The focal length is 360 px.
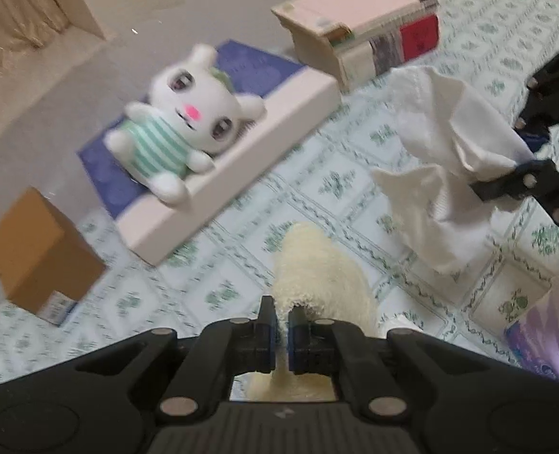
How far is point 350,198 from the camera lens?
0.427 metres

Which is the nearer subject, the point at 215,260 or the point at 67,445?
the point at 67,445

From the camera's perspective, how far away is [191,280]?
0.423 metres

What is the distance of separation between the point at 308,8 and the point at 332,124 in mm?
218

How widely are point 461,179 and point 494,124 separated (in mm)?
38

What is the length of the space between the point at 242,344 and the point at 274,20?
2.618 ft

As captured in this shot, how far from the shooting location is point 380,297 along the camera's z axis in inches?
14.06

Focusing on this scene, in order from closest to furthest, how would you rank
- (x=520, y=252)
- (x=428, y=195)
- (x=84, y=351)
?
(x=428, y=195)
(x=520, y=252)
(x=84, y=351)

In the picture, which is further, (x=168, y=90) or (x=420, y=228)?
(x=168, y=90)

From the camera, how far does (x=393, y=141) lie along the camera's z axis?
0.455 metres

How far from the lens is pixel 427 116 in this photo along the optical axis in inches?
6.86

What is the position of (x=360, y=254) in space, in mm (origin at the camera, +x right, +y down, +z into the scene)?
(90, 31, 388)

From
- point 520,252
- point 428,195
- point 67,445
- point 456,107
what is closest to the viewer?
point 67,445

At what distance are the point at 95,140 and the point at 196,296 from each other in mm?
345

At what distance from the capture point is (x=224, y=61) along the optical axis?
1.849 ft

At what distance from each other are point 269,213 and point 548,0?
0.927m

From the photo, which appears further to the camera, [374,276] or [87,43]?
[87,43]

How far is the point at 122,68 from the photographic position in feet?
2.595

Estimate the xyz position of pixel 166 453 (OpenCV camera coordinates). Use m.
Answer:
(-0.019, 0.037, 0.048)

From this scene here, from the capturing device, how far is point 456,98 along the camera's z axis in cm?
15.7

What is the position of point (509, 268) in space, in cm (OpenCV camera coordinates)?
(25.1, 4.7, 33.1)

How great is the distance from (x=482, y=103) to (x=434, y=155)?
4.1 cm

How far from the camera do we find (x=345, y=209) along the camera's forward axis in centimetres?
42.1
